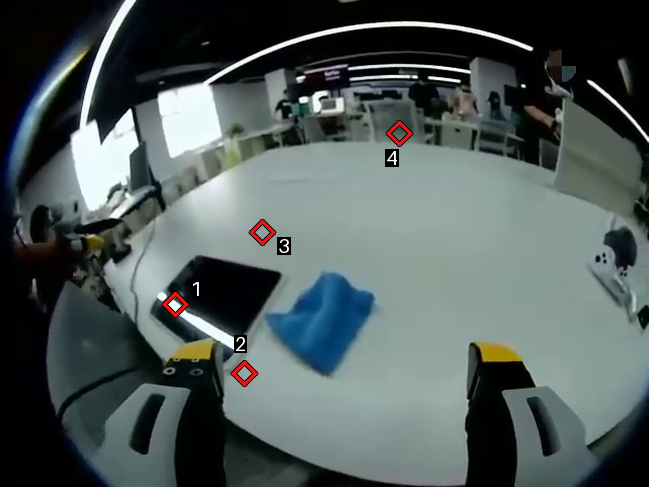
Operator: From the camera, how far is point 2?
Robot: 18.6 cm
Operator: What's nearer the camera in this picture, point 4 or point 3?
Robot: point 3
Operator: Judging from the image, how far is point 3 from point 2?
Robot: 28.2 cm
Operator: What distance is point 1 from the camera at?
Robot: 26.9 cm
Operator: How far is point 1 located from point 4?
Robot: 193.1 cm
